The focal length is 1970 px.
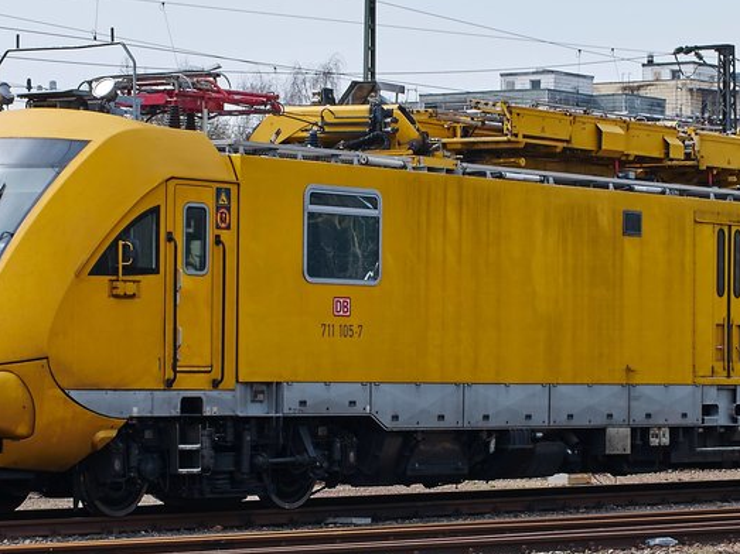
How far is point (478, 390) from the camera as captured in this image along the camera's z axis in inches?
751

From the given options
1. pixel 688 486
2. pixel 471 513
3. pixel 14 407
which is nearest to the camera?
pixel 14 407

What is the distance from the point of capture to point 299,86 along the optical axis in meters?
80.0

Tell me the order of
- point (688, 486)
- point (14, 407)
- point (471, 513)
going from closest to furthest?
point (14, 407) < point (471, 513) < point (688, 486)

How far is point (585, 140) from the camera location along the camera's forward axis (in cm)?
2080

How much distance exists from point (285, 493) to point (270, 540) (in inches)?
104

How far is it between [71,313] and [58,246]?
1.80ft

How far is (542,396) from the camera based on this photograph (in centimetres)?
1964

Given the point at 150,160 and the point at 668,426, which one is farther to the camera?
the point at 668,426

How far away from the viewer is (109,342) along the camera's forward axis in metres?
16.4

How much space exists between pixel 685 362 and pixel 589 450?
1.51 m

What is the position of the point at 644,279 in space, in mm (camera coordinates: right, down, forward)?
(2898, 23, 20704)

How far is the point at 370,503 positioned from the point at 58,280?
4618 mm

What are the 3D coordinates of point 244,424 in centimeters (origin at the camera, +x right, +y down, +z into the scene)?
(-111, 131, 1753)

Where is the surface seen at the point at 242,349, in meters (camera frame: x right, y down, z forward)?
(-1.11, 0.63, 17.22)

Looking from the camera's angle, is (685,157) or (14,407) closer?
(14,407)

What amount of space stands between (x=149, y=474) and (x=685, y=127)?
27.6 ft

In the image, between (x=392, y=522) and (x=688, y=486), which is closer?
(x=392, y=522)

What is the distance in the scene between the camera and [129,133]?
16609 millimetres

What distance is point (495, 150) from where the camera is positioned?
20364 millimetres

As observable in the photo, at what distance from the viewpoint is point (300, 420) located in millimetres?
18010

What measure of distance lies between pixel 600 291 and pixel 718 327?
1892 mm

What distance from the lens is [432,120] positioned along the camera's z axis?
66.3 ft
